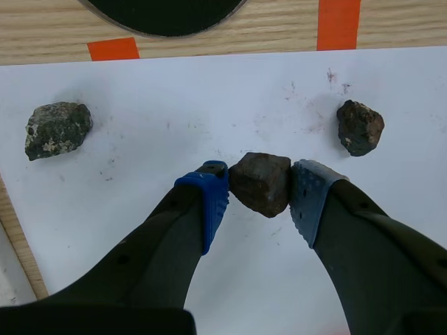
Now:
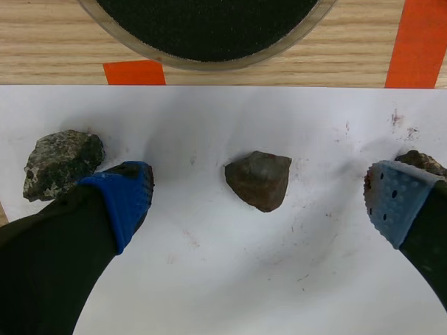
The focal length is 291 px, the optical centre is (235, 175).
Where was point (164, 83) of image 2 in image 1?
[138, 56]
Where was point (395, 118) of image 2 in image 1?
[330, 75]
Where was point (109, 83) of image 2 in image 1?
[93, 59]
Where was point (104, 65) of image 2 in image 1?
[88, 44]
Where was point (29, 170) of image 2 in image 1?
[30, 127]
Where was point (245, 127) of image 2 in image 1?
[208, 91]
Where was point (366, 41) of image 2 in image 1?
[296, 13]
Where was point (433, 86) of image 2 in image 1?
[355, 47]
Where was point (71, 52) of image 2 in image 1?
[60, 35]
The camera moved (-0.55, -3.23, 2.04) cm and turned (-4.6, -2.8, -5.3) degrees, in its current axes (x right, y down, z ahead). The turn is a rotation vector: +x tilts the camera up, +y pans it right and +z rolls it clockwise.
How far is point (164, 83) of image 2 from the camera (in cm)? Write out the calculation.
Same point in image 1: (138, 56)
Lens distortion: small
With the camera's turn undone = (138, 56) rotated by (4.6, 2.8, 5.3) degrees = (163, 22)
Parallax in y = 22 - 83 = -61 px
Pixels from centre = 22 - 175 = -153 px
Depth = (focal length * move down - pixels from centre * move ahead) / parallax = (291 * (-3.23) - (-153) * 2.04) / (-61) = (-939.93 - (-312.12)) / (-61) = -627.81 / (-61) = 10.3 cm
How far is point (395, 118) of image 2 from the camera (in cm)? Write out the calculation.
Same point in image 1: (330, 75)
Lens distortion: small
With the camera's turn undone = (330, 75) rotated by (4.6, 2.8, 5.3) degrees = (360, 56)
Parallax in y = 56 - 118 = -62 px
Pixels from centre = 56 - 175 = -119 px
Depth = (focal length * move down - pixels from centre * move ahead) / parallax = (291 * (-3.23) - (-119) * 2.04) / (-62) = (-939.93 - (-242.76)) / (-62) = -697.17 / (-62) = 11.2 cm
